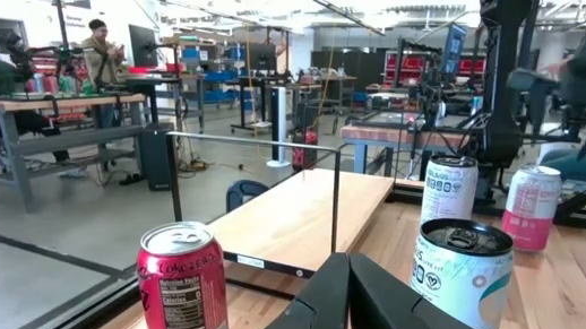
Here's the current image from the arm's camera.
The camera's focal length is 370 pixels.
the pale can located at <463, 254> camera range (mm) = 205
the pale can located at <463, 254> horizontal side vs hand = right
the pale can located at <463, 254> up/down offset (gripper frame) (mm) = 40 down
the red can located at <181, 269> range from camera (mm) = 264
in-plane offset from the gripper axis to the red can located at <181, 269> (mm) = 107 left; 77 down
